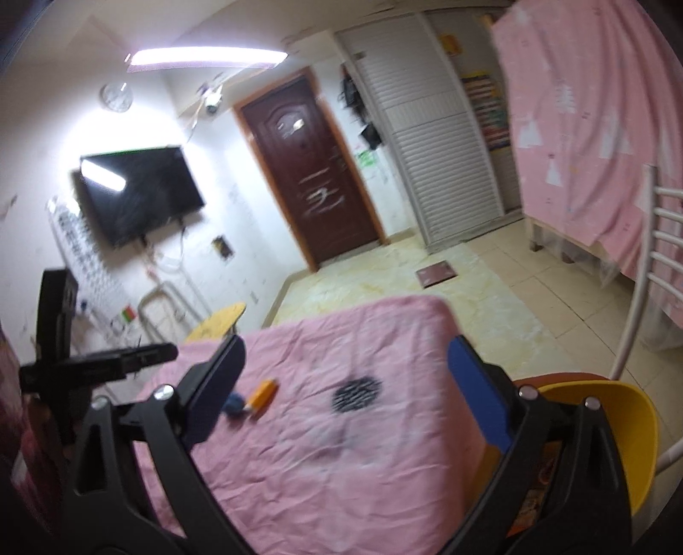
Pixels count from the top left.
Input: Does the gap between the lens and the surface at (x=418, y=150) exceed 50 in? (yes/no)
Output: Yes
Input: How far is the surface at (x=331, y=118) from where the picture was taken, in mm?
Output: About 2218 mm
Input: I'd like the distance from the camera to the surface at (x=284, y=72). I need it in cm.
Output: About 194.9 cm
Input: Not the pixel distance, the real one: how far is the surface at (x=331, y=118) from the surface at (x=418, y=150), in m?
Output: About 0.977 m
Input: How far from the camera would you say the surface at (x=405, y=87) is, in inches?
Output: About 62.6 in
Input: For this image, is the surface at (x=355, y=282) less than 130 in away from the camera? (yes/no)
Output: Yes
